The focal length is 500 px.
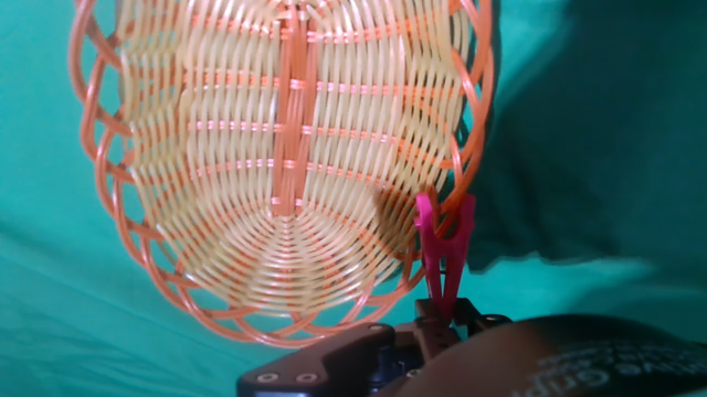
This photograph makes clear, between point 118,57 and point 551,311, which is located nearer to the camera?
point 118,57

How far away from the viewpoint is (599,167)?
0.215 m

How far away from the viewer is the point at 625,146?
20.7cm

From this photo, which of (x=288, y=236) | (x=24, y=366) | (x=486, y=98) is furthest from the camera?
(x=24, y=366)

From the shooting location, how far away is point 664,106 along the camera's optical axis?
0.195 m

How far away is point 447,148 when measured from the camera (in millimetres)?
210

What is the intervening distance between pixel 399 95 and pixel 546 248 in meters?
0.106

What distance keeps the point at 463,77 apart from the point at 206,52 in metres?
0.106

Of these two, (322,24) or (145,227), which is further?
(145,227)

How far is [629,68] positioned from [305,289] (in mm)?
177

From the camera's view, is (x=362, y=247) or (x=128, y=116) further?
(x=362, y=247)

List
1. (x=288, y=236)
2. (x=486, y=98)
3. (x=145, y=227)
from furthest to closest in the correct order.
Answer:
(x=288, y=236)
(x=145, y=227)
(x=486, y=98)

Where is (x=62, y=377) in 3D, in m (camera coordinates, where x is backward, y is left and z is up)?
(-0.411, 0.245, -0.146)

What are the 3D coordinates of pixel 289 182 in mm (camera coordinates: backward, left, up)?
(-243, 35, 9)

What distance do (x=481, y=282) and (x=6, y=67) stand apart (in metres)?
0.267

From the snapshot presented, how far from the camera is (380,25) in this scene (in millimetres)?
194

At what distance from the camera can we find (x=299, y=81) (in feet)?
0.698

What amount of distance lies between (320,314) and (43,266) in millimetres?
199

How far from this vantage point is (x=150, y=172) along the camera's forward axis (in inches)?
9.03

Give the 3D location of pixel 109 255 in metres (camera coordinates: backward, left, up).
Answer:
(-0.313, 0.157, -0.034)

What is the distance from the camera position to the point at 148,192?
232 mm

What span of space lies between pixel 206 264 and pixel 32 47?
0.134 meters

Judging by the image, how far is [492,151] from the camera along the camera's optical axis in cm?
22.1
